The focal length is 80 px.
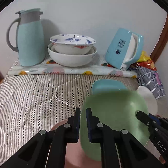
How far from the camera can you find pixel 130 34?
245 millimetres

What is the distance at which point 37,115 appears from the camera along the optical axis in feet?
0.560

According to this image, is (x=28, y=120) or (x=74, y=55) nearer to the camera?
(x=28, y=120)

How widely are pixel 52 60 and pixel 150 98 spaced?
445 mm

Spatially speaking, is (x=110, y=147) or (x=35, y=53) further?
(x=35, y=53)

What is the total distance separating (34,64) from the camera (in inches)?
10.79

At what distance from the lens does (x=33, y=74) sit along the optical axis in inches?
9.93

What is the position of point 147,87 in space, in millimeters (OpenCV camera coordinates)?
(304, 11, 290)

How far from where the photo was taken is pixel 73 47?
0.742 feet

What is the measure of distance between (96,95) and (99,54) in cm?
36.4

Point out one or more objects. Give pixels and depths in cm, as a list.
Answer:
- blue jug [31, 39]: 20.1 cm
- pale green plate [113, 109]: 14.3 cm
- rolled patterned sheet [71, 71]: 27.2 cm
- blue kettle [124, 48]: 28.9 cm
- pink plate [73, 153]: 12.9 cm

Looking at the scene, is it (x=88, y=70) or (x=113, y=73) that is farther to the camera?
(x=113, y=73)

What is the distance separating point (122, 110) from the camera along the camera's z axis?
5.77 inches

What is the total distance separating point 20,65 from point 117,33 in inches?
18.15

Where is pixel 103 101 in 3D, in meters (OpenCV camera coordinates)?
(0.036, 0.032, 0.141)

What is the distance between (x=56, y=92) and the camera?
22.7cm

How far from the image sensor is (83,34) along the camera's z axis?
0.348m

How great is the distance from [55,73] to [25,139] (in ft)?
0.752
